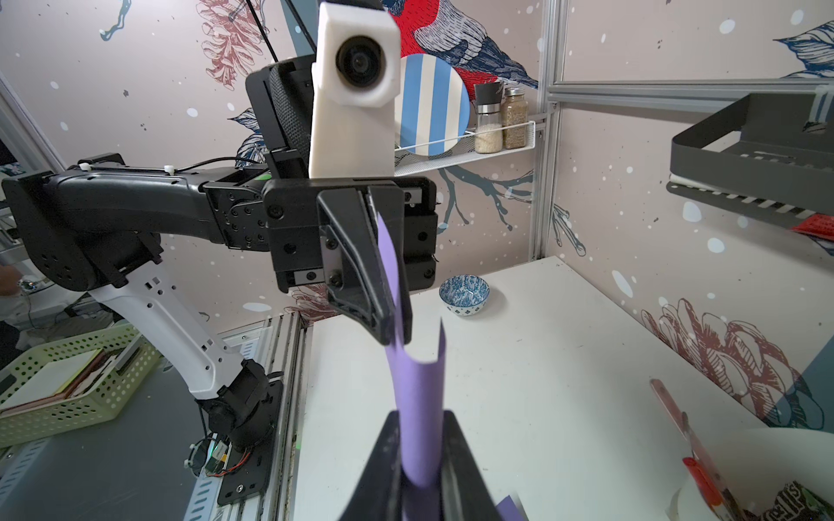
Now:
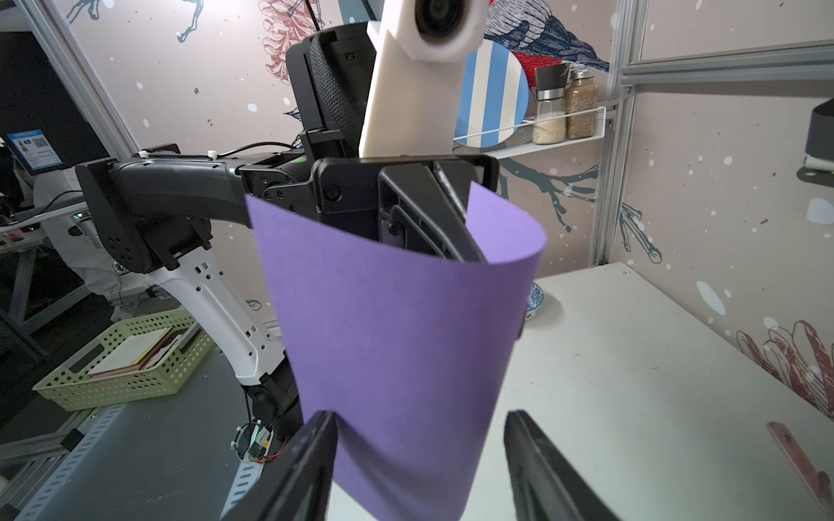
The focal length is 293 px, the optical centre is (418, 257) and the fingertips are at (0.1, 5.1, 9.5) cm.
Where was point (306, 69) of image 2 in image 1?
[266, 95]
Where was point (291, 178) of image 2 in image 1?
[259, 195]
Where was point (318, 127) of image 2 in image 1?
[281, 147]
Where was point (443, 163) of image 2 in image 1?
[374, 189]
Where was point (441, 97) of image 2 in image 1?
[374, 131]
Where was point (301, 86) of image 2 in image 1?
[263, 109]
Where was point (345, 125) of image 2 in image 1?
[302, 147]
